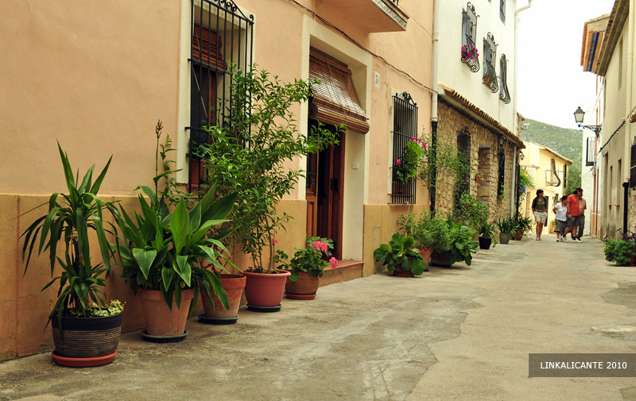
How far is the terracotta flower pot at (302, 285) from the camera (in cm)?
603.5
